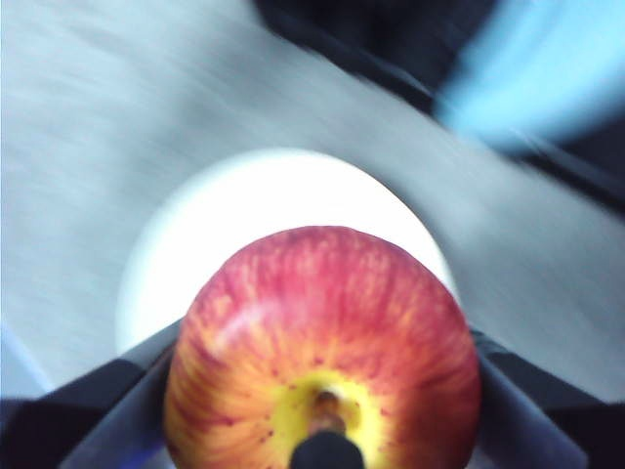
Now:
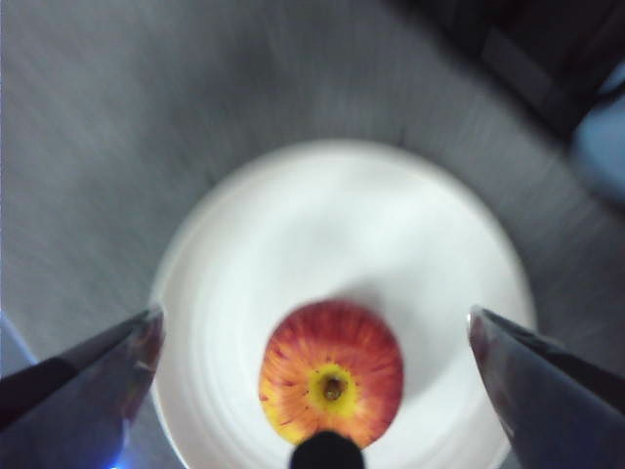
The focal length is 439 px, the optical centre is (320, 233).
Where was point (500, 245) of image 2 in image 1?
[406, 213]
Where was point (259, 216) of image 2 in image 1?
[210, 227]
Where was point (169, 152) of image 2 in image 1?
[140, 192]
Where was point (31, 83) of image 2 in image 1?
[33, 158]
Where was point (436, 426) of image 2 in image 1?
hidden
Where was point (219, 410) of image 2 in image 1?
hidden
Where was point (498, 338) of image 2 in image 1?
on the gripper
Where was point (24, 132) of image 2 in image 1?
[30, 197]
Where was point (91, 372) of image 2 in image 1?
on the gripper
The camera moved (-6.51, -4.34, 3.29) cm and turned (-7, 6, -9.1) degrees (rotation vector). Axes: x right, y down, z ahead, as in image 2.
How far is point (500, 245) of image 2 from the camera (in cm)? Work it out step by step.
Match in image 1: (406, 213)
Lens distortion: small
Without the rotation = (406, 213) rotated by (7, -6, 9.1) degrees = (366, 170)
Disparity in x = 366 − 500 = -134 px
Pixels from centre = 366 − 320 = 46 px
Depth = (focal length × move right − pixels from centre × move ahead) ÷ disparity = (439 × (-6.51) − 46 × 3.29) ÷ (-134) = (-2857.89 − 151.34) ÷ (-134) = -3009.23 ÷ (-134) = 22.5 cm
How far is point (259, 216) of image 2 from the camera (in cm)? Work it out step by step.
Match in image 1: (210, 227)
Lens distortion: small
Without the rotation = (210, 227) rotated by (7, -6, 9.1) degrees = (165, 150)
Disparity in x = 165 − 259 = -94 px
Pixels from centre = 165 − 320 = -155 px
Depth = (focal length × move right − pixels from centre × move ahead) ÷ disparity = (439 × (-6.51) − (-155) × 3.29) ÷ (-94) = (-2857.89 − (-509.95)) ÷ (-94) = -2347.94 ÷ (-94) = 25.0 cm
